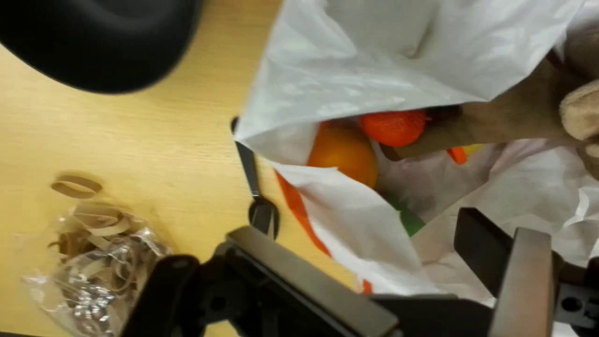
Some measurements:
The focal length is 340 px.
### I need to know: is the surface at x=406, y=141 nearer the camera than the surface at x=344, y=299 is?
No.

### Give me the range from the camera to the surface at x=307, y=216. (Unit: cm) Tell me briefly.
It's 23.2cm away.

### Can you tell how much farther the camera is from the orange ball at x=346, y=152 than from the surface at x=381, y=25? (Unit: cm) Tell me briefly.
That's about 12.7cm.

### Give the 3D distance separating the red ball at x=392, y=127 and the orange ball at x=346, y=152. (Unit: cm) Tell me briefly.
Somewhere around 4.7cm.

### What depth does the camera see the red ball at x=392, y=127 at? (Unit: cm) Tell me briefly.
About 24.4cm from the camera.

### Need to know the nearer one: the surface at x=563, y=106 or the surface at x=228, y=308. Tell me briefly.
It looks like the surface at x=228, y=308 is nearer.

